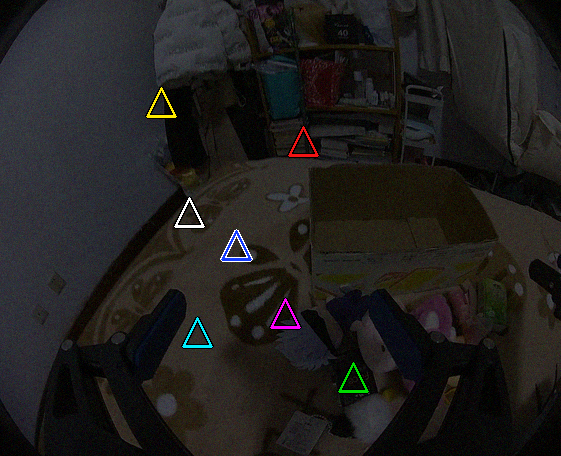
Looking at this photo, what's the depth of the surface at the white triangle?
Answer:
48.4 centimeters
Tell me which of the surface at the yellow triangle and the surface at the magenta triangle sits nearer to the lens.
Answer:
the surface at the magenta triangle
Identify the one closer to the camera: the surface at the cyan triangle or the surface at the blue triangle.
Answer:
the surface at the cyan triangle
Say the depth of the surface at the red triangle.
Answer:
104.3 centimeters
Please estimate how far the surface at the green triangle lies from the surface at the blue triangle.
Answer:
26.7 centimeters
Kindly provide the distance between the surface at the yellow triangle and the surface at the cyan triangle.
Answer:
126.2 centimeters
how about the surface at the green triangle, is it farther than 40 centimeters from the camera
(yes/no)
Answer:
no
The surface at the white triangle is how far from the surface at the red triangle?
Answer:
77.1 centimeters
